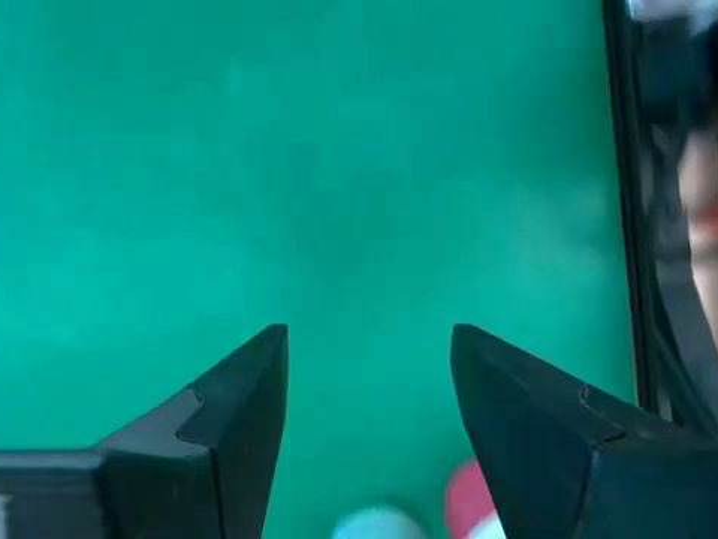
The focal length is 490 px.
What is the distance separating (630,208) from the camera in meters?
0.278

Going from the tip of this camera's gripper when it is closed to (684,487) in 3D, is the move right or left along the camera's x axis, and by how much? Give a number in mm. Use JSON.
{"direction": "right", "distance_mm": 25}

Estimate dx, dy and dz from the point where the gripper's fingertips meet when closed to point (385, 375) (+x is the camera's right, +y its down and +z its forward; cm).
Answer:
(1.0, 4.6, 18.6)

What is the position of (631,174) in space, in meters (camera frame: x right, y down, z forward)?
(0.150, -0.053, 0.274)

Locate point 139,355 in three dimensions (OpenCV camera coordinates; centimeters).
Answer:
(-13.5, 5.3, 29.2)

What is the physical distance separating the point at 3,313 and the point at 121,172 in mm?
117

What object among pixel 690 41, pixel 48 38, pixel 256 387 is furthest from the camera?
pixel 48 38

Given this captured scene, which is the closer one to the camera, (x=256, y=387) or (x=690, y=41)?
(x=256, y=387)

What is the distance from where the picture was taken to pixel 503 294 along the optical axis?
28.9 cm

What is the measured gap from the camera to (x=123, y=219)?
280mm

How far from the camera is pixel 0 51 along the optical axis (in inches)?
10.42

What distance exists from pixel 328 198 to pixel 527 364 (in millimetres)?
210

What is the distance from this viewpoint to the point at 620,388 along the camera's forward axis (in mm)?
298

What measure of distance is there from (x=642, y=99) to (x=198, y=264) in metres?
0.256

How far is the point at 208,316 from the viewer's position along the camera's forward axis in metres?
0.289

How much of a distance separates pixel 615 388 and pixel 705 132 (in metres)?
0.150

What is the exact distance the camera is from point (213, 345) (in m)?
0.291

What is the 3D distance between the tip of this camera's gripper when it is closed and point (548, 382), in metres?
0.041

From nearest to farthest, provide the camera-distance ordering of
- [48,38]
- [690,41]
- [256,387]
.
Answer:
[256,387], [690,41], [48,38]

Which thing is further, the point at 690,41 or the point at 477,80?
the point at 477,80

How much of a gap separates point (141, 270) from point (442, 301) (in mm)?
180

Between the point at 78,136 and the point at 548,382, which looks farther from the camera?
the point at 78,136

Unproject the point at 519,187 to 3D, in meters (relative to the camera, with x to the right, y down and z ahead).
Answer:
(0.091, -0.047, 0.281)

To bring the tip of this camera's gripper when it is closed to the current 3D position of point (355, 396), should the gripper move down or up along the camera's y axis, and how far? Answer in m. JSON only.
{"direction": "down", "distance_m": 0.059}

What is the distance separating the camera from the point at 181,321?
289mm

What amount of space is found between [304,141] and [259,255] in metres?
0.071

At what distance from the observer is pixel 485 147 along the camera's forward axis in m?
0.277
